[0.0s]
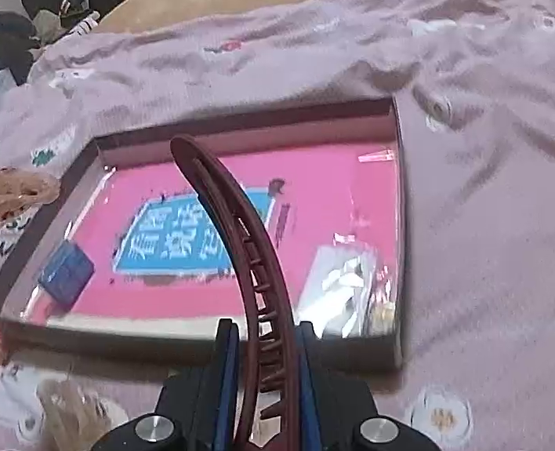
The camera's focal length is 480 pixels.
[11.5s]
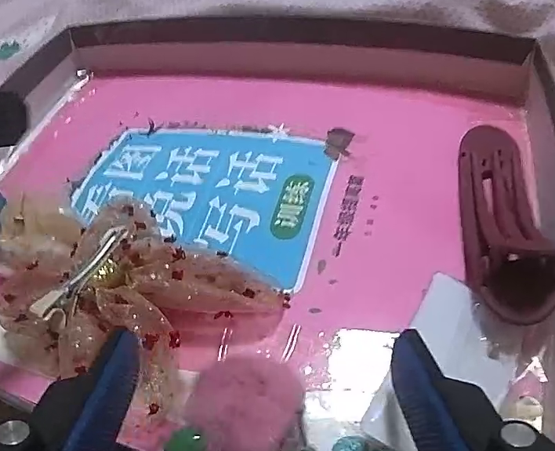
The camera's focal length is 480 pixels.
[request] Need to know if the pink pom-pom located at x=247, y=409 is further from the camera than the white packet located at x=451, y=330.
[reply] No.
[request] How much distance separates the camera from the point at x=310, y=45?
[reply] 10.2 inches.
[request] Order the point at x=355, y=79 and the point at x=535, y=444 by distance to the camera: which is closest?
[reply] The point at x=535, y=444.
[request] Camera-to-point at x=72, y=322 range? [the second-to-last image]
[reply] 13.1 inches.
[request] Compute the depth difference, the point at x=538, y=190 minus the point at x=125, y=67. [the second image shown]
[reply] -4.3 inches.
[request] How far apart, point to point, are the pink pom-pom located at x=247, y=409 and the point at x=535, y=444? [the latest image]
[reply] 3.0 inches.
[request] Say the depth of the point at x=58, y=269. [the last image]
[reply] 6.6 inches.
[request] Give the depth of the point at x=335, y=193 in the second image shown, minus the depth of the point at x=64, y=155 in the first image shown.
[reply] -12.0 inches.
